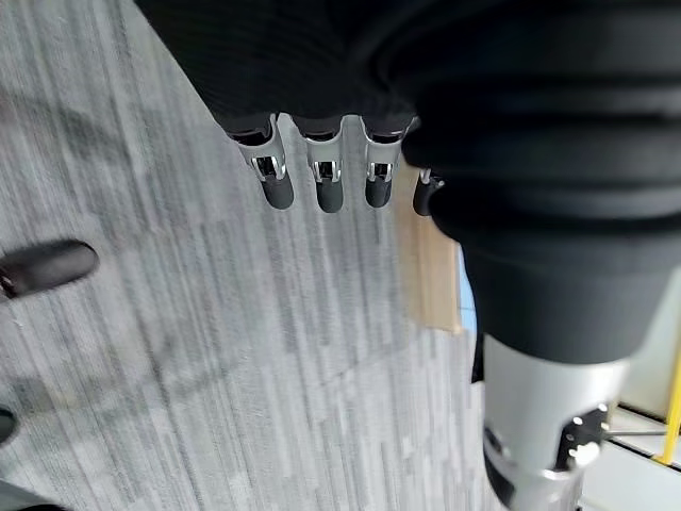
[request] How do the point at <513, 472> and the point at <625, 22> compare, which is closer to the camera? Answer in JSON.
[reply] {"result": "point at <625, 22>"}
[request] If I'm looking through this camera, how far away is the point at <621, 314> in mm? Answer in JSON.
[reply] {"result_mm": 61}
[request] Which object lies further away from the lens, the point at <262, 166> or the point at <636, 186>? Answer in JSON.
[reply] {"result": "point at <262, 166>"}
[request] depth from camera for the point at <214, 366>
[mm] Answer in JSON.
[reply] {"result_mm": 572}
